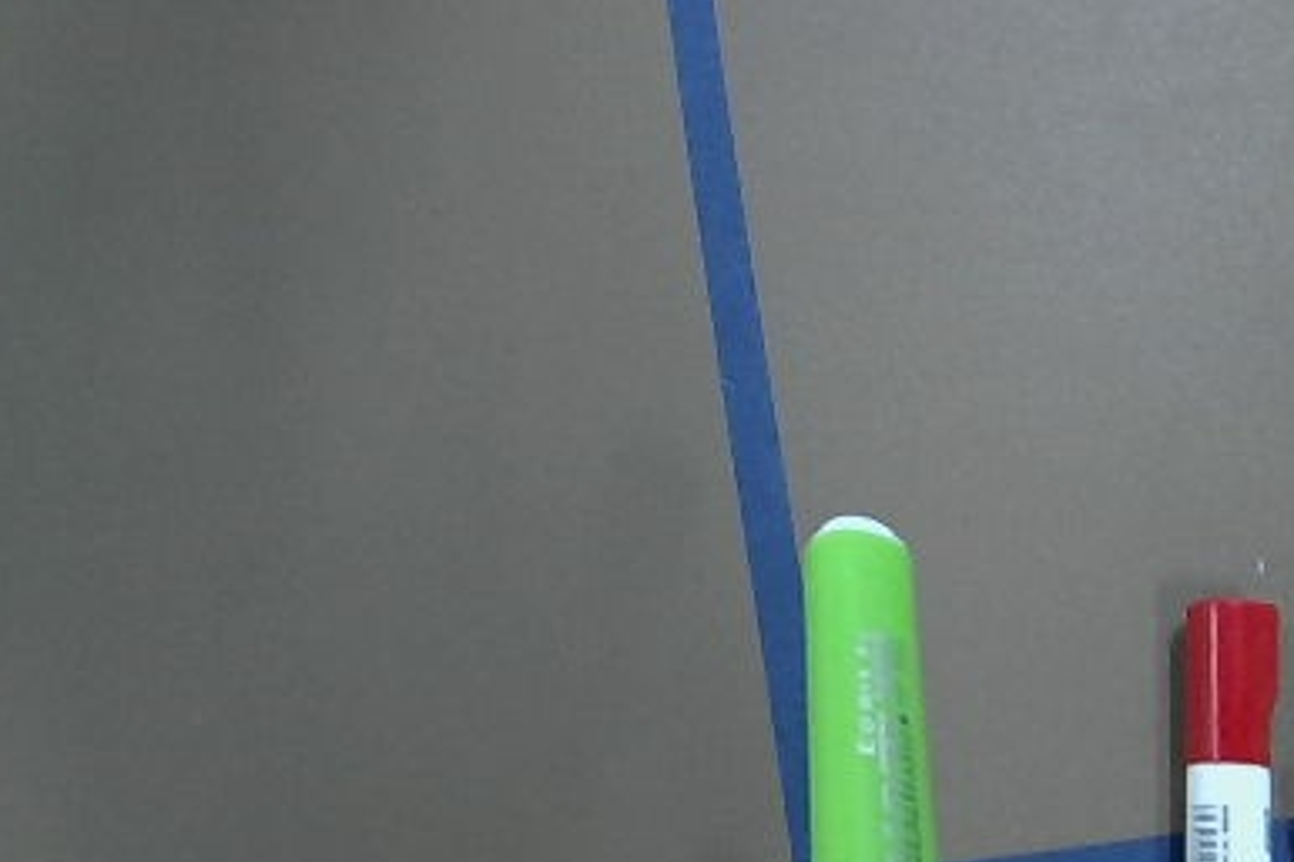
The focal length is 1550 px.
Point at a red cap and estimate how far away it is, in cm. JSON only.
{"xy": [1228, 689], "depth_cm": 28.7}
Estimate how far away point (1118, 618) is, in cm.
30.3
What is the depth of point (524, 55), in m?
0.34
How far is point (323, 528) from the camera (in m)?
0.32
